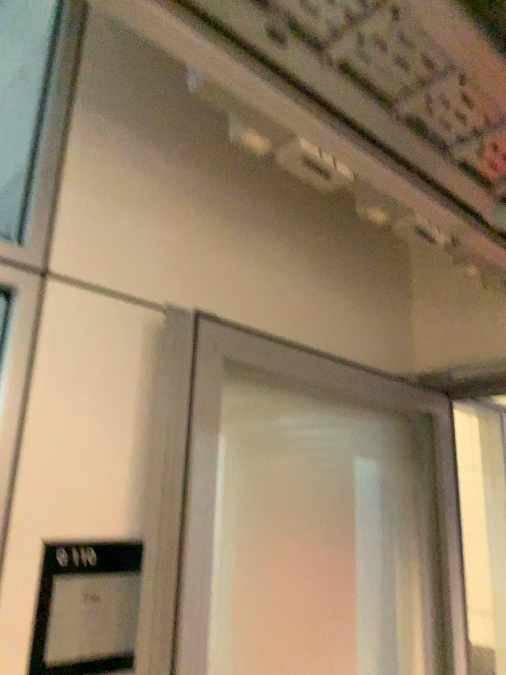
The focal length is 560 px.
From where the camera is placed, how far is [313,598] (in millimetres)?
1273

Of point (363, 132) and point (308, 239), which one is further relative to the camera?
point (308, 239)

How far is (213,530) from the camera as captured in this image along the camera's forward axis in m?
1.11

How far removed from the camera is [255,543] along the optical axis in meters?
1.20

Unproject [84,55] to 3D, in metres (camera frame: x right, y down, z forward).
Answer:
(-0.33, -0.53, 1.09)

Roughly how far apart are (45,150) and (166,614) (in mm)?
814

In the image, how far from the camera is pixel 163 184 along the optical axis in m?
1.20

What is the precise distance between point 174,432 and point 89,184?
506 mm

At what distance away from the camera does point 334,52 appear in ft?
2.40

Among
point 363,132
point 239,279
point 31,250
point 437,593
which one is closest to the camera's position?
point 363,132

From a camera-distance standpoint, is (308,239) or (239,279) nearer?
(239,279)

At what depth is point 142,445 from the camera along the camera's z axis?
3.45 ft

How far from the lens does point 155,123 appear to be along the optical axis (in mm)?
1214

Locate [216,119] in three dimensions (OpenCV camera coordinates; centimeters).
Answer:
(-8, -50, 133)

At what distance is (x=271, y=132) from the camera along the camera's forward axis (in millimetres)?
915

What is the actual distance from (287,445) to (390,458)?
1.36ft

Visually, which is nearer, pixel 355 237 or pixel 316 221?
pixel 316 221

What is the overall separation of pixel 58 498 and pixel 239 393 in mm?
458

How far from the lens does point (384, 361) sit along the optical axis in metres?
1.65

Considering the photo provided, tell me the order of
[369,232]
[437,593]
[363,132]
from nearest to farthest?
[363,132] < [437,593] < [369,232]

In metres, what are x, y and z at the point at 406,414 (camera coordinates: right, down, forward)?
(0.46, 0.25, 1.66)

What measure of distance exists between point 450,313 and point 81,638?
127cm

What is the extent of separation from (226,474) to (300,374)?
0.30m
